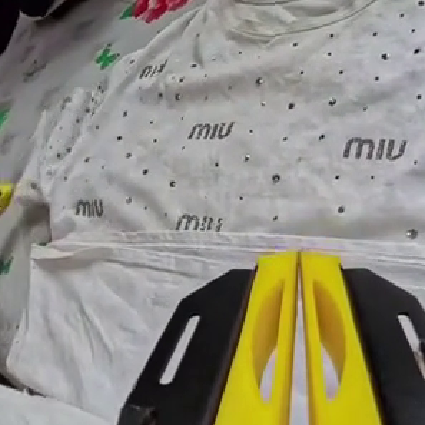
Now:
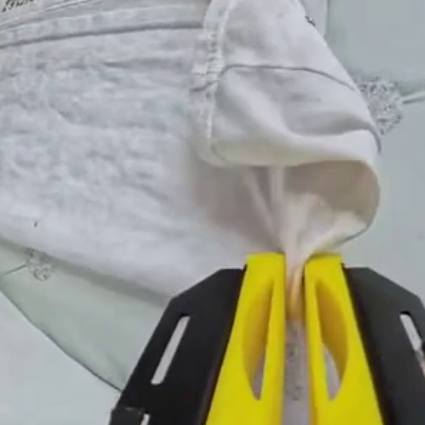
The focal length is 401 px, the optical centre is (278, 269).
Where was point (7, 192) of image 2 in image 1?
hidden
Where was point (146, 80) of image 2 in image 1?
hidden
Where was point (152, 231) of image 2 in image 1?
out of view
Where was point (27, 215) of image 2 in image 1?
out of view
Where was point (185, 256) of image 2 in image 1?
out of view
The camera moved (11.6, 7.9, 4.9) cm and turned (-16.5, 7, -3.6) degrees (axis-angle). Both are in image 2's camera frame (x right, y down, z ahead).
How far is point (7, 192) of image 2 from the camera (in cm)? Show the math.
Same point in image 1: hidden, so can't triangulate
Depth by eye ≈ 31.3 cm
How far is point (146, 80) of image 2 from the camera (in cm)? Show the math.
Same point in image 1: hidden, so can't triangulate
Depth by eye ≈ 26.3 cm
